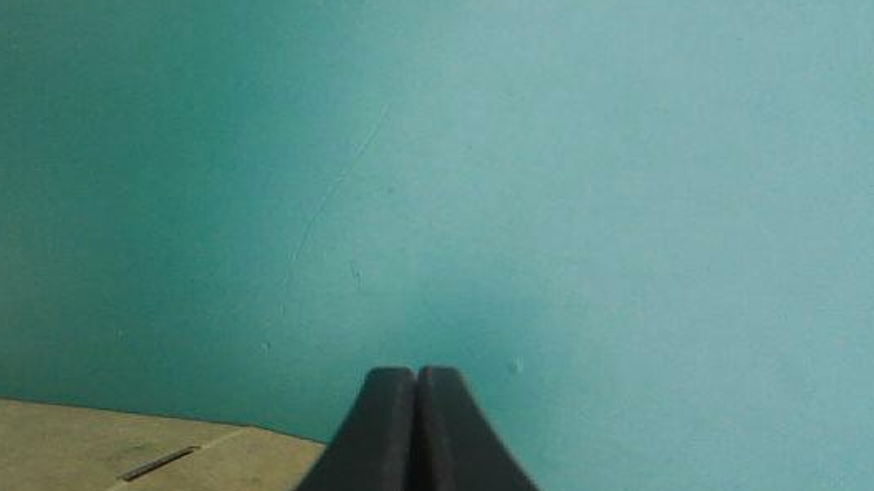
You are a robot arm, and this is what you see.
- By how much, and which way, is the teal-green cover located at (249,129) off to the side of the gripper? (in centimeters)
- Probably 6.8 cm left.
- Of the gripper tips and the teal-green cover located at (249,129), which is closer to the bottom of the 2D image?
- The gripper tips are nearer the bottom of the 2D image than the teal-green cover located at (249,129).
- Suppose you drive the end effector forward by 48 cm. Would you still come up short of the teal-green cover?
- Nope.
